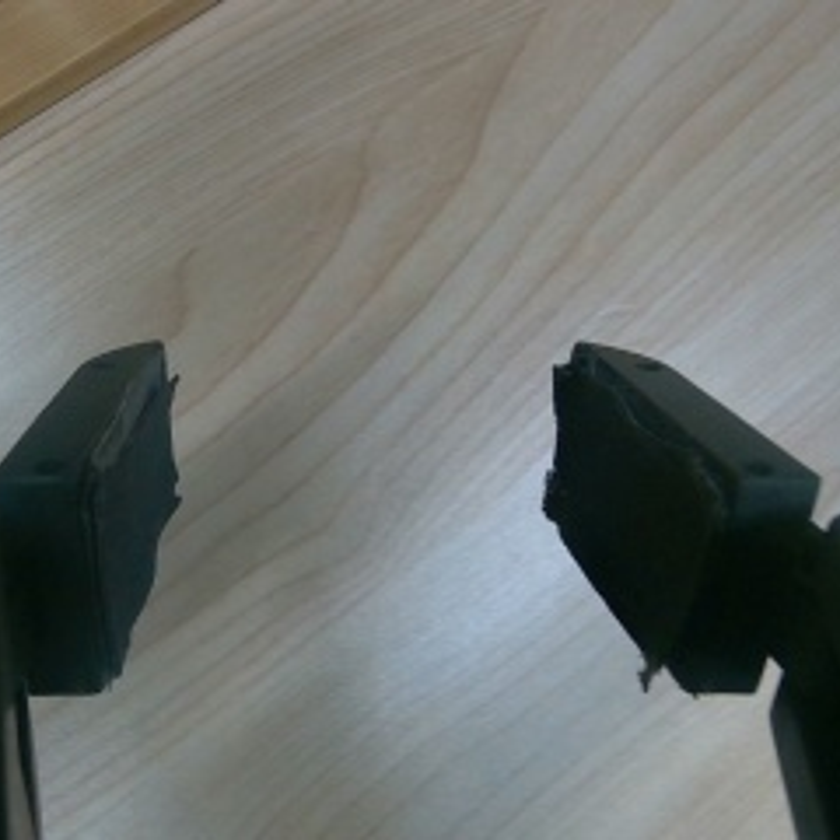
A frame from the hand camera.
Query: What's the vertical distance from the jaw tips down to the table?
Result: 6.2 centimetres
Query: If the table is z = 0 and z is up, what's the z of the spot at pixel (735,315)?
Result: 0.0 centimetres
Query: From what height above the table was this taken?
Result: 16.7 centimetres
